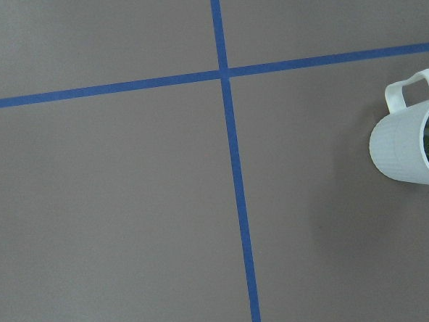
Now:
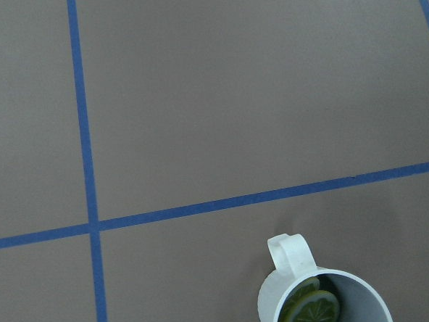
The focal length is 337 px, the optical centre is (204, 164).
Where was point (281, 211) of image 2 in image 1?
[393, 66]
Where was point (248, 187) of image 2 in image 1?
[365, 44]
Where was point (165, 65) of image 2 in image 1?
out of view
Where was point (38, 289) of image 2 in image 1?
[176, 124]
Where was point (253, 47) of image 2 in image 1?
out of view
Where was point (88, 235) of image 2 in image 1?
[219, 80]
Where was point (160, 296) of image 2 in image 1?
[283, 134]
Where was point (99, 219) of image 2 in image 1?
[229, 66]
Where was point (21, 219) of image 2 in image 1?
[158, 63]
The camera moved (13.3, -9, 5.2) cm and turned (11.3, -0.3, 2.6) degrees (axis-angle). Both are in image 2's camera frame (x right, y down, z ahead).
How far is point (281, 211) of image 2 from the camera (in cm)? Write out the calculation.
Match in image 1: (393, 66)
Lens distortion: small
Without the rotation = (393, 66) rotated by (-11.3, 0.3, -2.6) degrees = (385, 127)
Shift in x = 385 - 281 = 104 px
Pixels from centre = 385 - 204 = 181 px
Depth = (focal length × move right - pixels from centre × move ahead) / shift = (337 × 13.3 - 181 × 5.2) / 104 = (4482.1 - 941.2) / 104 = 3540.9 / 104 = 34.0 cm
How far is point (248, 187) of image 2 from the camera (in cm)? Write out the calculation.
Match in image 1: (365, 44)
Lens distortion: small
Without the rotation = (365, 44) rotated by (-11.3, 0.3, -2.6) degrees = (355, 108)
Shift in x = 355 - 248 = 107 px
Pixels from centre = 355 - 204 = 151 px
Depth = (focal length × move right - pixels from centre × move ahead) / shift = (337 × 13.3 - 151 × 5.2) / 107 = (4482.1 - 785.2) / 107 = 3696.9 / 107 = 34.6 cm
